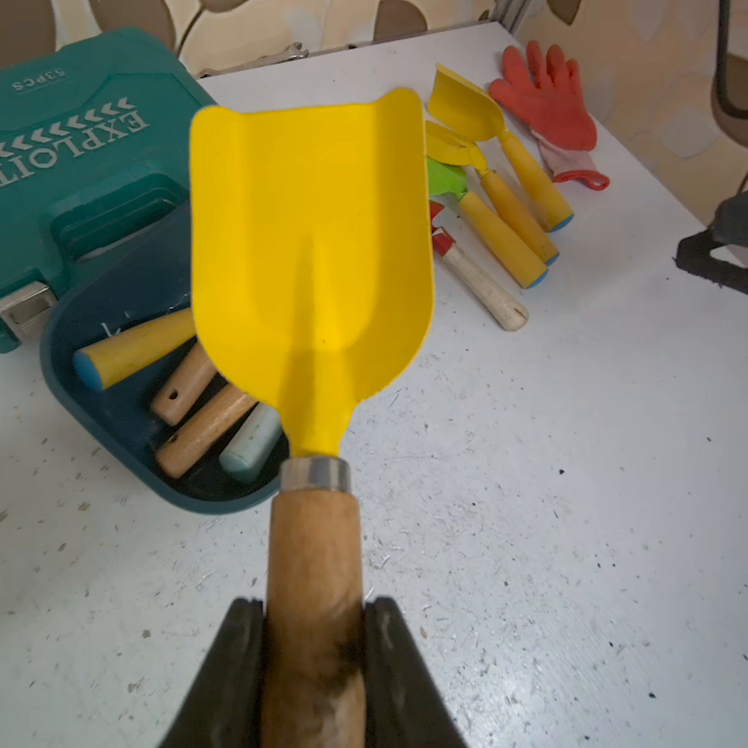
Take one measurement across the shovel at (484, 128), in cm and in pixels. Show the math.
True size ≈ 20.0 cm
Endpoints: (435, 79), (571, 216)
Apparent size = √((571 - 435)² + (216 - 79)²) = 193 px
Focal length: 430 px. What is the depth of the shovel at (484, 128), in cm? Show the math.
Depth = focal length × true size / apparent size = 430 × 20.0 / 193 = 44.6 cm
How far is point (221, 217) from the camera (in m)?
0.12
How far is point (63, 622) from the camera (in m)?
0.24
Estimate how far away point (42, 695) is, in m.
0.23
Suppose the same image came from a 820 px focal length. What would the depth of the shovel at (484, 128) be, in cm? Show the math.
Depth = focal length × true size / apparent size = 820 × 20.0 / 193 = 85.0 cm
